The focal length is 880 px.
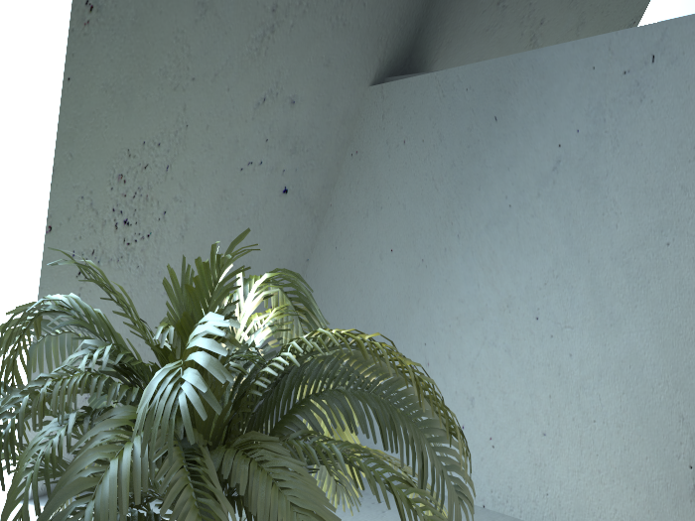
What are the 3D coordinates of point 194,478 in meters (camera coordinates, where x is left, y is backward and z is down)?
(0.26, -1.47, 0.37)

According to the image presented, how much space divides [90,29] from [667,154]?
131 cm

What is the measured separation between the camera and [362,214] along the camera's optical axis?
2742 millimetres

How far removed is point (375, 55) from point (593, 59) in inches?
29.2

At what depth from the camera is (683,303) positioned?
1.92m

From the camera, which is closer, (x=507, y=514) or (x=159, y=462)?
(x=159, y=462)

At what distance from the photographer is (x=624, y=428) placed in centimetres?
208

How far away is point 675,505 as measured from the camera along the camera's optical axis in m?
1.99

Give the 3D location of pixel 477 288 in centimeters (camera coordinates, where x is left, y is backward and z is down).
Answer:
(-35, -240, 8)

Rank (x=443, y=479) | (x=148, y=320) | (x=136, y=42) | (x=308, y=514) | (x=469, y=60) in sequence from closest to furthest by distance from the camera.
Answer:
(x=308, y=514) → (x=443, y=479) → (x=136, y=42) → (x=469, y=60) → (x=148, y=320)

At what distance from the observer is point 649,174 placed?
194 centimetres

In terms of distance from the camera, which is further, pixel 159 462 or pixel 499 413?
pixel 499 413

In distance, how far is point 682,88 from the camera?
186 cm

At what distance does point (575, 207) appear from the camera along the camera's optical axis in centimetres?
211

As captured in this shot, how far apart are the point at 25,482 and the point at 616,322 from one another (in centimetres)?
134

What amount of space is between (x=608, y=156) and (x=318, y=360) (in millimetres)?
873

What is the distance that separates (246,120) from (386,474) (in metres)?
1.21

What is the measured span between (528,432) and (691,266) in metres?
0.66

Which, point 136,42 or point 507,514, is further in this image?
point 507,514

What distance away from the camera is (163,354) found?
1.61m

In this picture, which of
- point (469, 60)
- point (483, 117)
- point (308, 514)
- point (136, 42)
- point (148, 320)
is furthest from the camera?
point (148, 320)

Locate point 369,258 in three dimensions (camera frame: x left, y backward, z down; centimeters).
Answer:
(-7, -274, -1)

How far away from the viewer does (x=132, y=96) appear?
2.19 metres
